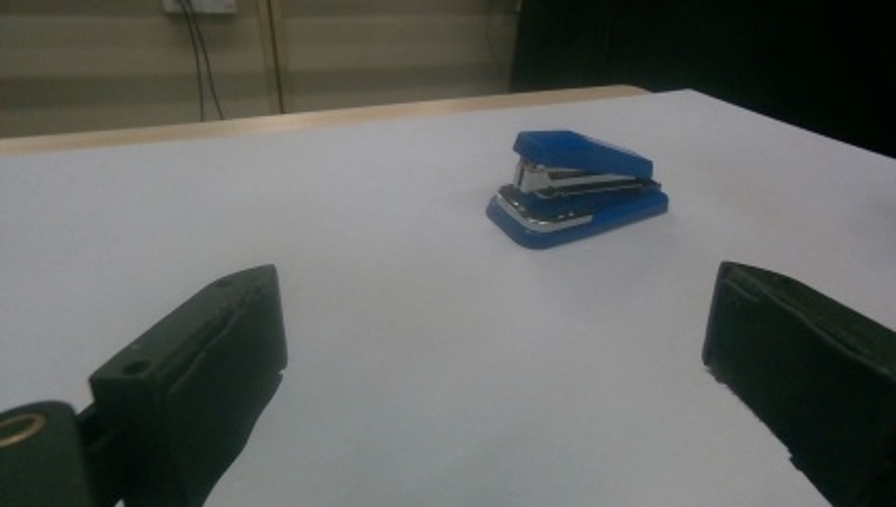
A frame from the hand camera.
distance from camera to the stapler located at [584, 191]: 0.299 m.
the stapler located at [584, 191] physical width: 0.066 m.
